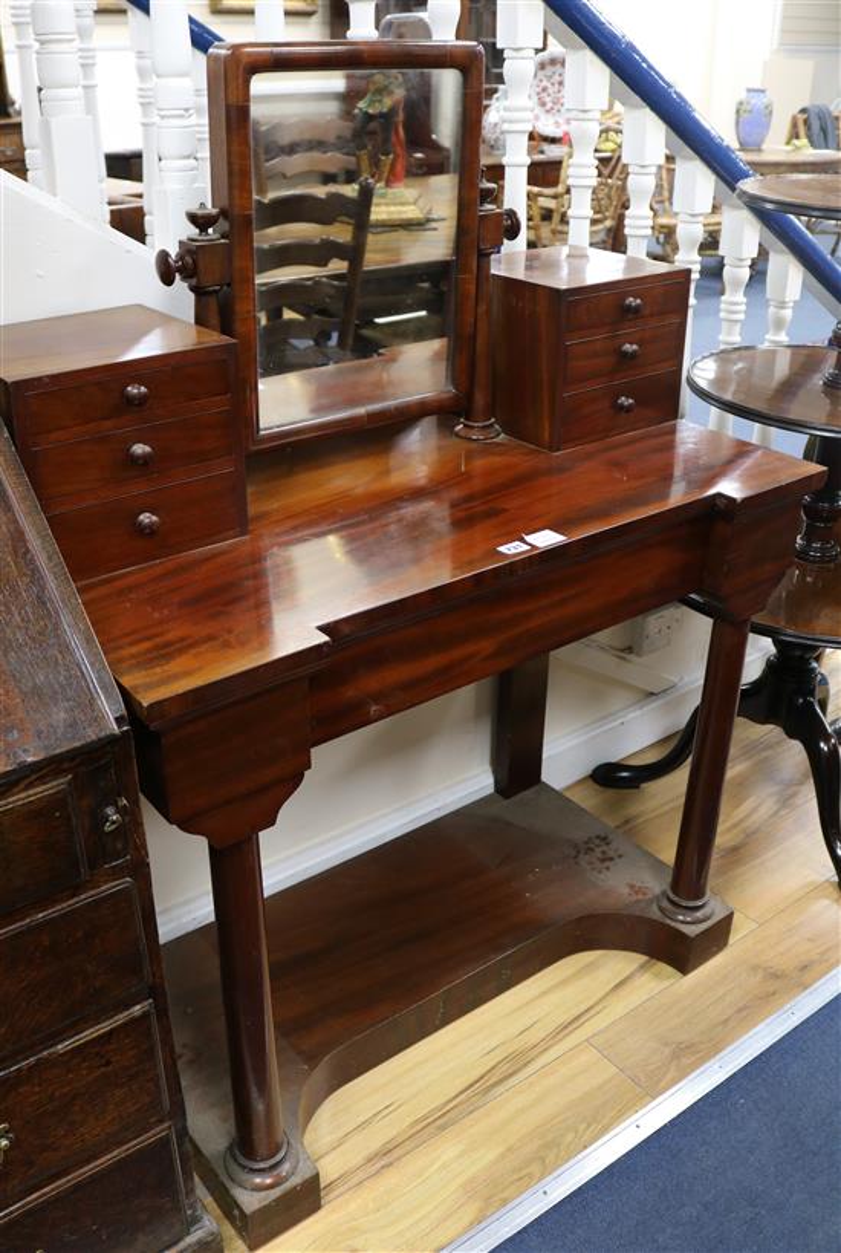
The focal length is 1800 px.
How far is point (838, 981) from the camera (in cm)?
307.4
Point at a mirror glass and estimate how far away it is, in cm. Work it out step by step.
Position in the image: (352, 237)
Edge pixels: (340, 415), (367, 69)
Size in pixels = √((367 − 340)² + (415 − 69)²) = 347 px
True size ≈ 48.3 cm
Distance = focal length × true size ÷ size in pixels = 1800 × 48.3 ÷ 347 = 250.5 cm
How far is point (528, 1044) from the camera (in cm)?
293.9
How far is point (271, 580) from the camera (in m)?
2.304
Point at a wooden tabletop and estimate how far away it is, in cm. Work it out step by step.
Position in the image: (395, 546)
Edge pixels: (101, 638), (811, 467)
Size in pixels = √((811 − 101)² + (638 − 467)²) = 730 px
True size ≈ 98.4 cm
Distance = focal length × true size ÷ size in pixels = 1800 × 98.4 ÷ 730 = 242.6 cm
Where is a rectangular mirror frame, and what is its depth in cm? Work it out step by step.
Position in the image: (242, 211)
Edge pixels: (321, 43), (352, 429)
Size in pixels = √((352 − 321)² + (429 − 43)²) = 387 px
True size ≈ 51.7 cm
Distance = focal length × true size ÷ size in pixels = 1800 × 51.7 ÷ 387 = 240.5 cm
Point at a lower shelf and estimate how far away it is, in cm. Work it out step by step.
Position in the image: (412, 958)
Edge pixels: (187, 1091), (623, 839)
Size in pixels = √((623 − 187)² + (1091 − 839)²) = 504 px
True size ≈ 84.2 cm
Distance = focal length × true size ÷ size in pixels = 1800 × 84.2 ÷ 504 = 300.7 cm
